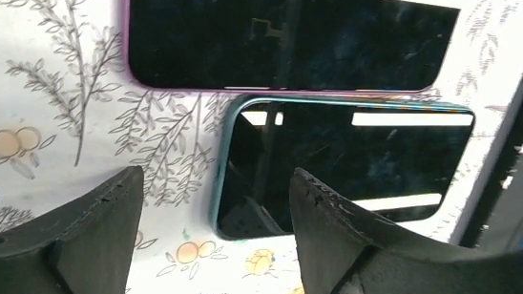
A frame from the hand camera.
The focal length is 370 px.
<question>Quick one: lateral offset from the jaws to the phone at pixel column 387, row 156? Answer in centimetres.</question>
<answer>Right: 8.9 centimetres.</answer>
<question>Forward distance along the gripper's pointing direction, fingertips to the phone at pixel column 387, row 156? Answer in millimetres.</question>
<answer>Approx. 31 millimetres.</answer>
